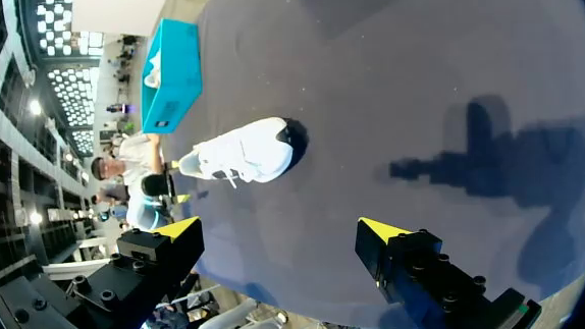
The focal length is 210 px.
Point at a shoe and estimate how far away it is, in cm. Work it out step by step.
Pixel: (247, 151)
Opposite edges: (228, 133), (246, 181)
Size in the image = sqrt((246 - 228)^2 + (181 - 133)^2) = 51 px
Physical size: about 9.1 cm
Depth = focal length * physical size / size in the image = 210 * 9.1 / 51 = 37.5 cm
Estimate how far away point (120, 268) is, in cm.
5.3
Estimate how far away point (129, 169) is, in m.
1.518
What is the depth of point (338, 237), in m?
0.311
